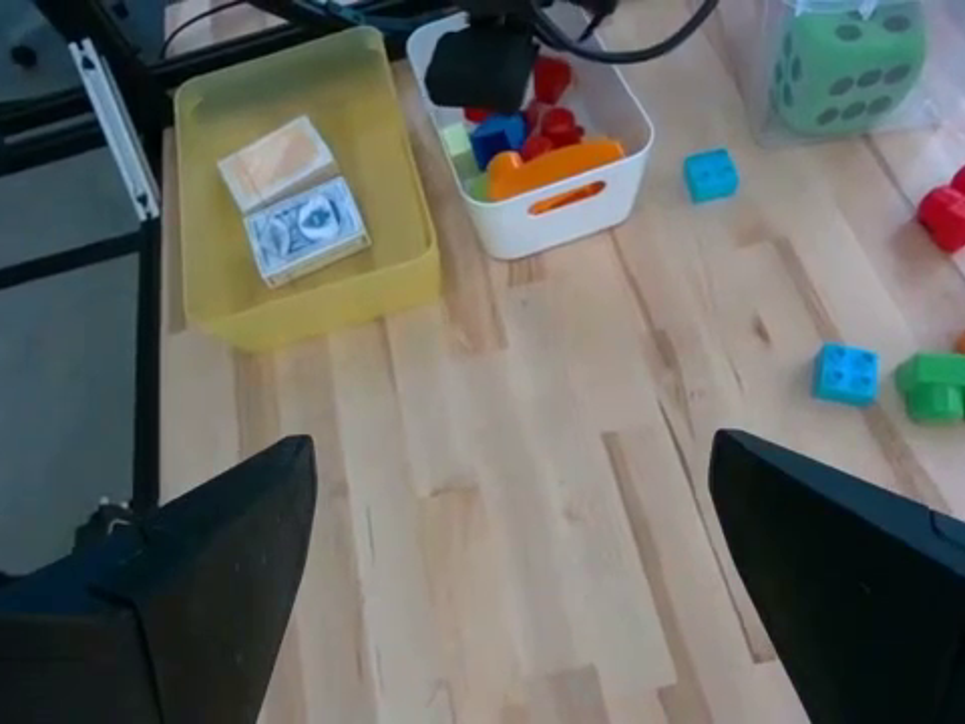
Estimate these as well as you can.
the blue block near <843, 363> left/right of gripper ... Right.
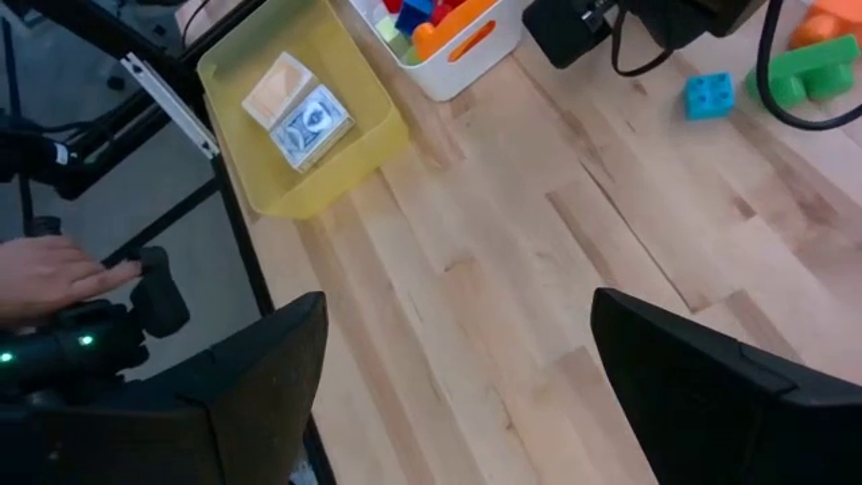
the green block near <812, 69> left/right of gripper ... Right.
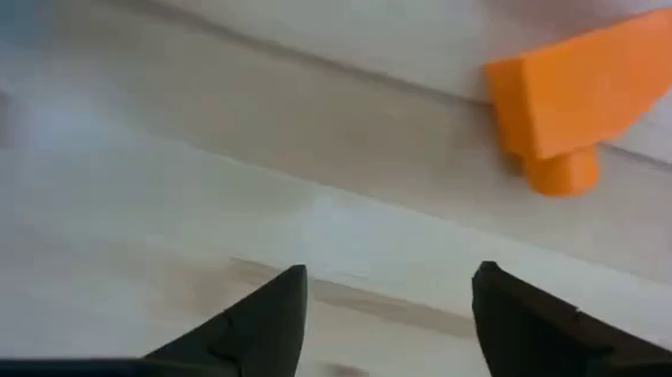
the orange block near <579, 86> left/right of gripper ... Right.
